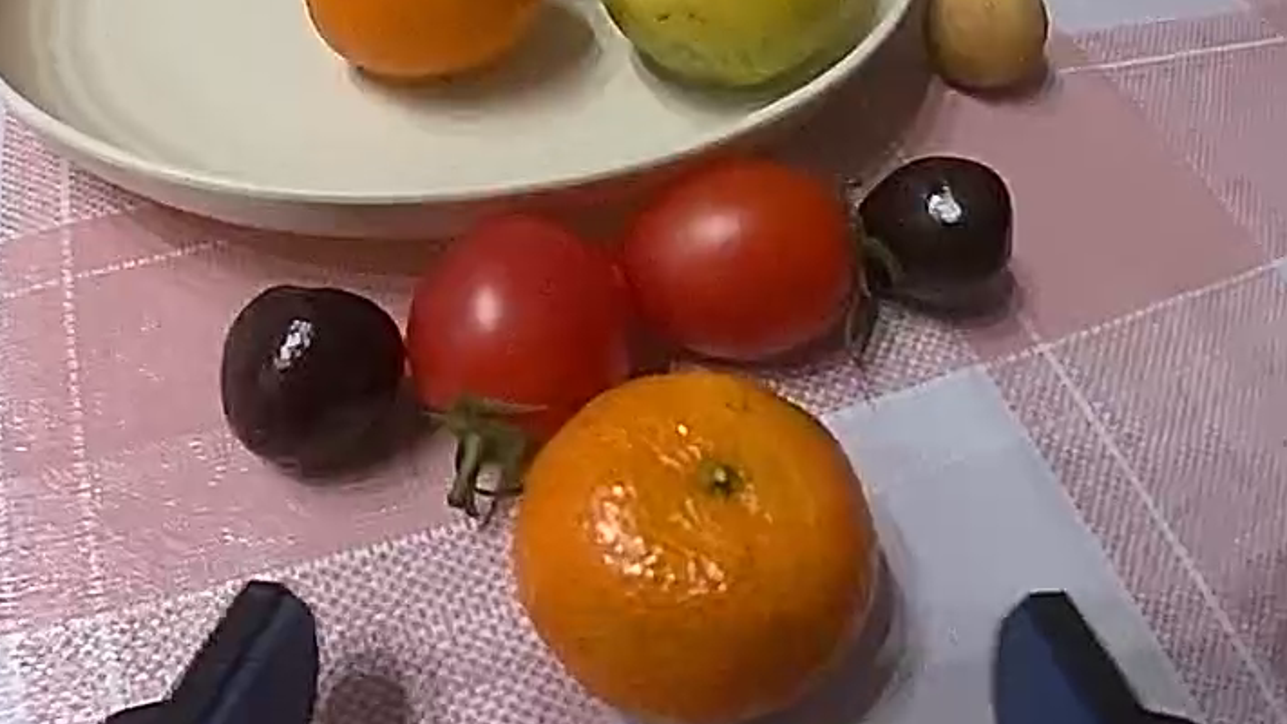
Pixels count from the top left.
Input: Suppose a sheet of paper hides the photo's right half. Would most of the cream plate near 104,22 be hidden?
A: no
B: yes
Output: A: no
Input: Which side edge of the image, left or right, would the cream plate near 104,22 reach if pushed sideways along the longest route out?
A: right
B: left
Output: A: right
